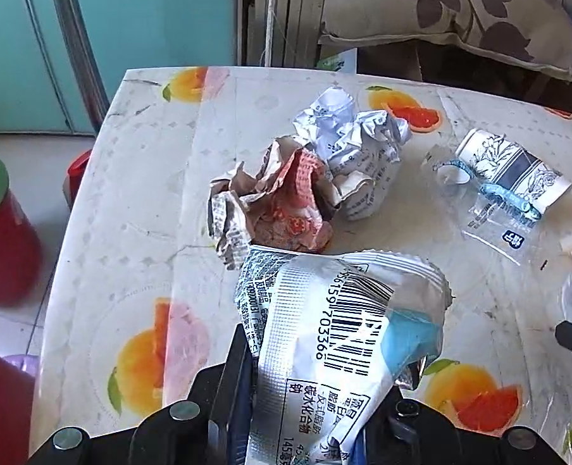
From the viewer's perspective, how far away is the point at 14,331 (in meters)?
0.61

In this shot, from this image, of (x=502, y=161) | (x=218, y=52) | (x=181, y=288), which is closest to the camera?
(x=181, y=288)

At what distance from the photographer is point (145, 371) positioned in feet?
0.65

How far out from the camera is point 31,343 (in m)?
0.60

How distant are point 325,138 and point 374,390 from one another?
7.44 inches

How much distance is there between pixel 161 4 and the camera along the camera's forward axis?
554 millimetres

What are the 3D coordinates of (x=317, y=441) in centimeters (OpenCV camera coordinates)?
(0.8, 5.2, 8.7)

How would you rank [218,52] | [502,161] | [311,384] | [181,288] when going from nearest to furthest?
1. [311,384]
2. [181,288]
3. [502,161]
4. [218,52]

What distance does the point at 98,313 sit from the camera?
21.1cm

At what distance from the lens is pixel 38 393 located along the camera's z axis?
180 mm

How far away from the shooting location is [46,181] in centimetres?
79.2

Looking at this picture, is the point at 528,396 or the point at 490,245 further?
the point at 490,245

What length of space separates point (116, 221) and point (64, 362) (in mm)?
100

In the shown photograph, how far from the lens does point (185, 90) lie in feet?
1.04

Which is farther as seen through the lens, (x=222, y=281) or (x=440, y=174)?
(x=440, y=174)

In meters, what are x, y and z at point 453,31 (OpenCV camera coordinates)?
(0.263, -0.318, 0.513)

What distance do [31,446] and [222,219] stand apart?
0.18 m

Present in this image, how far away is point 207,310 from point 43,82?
78.4cm

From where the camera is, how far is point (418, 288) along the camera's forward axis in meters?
0.09

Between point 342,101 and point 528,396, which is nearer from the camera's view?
point 528,396

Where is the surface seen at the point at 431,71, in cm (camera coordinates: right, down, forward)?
(30.6, -34.1, 73.2)

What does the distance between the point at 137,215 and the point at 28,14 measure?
2.136 ft

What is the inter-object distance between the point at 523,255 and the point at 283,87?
242 millimetres
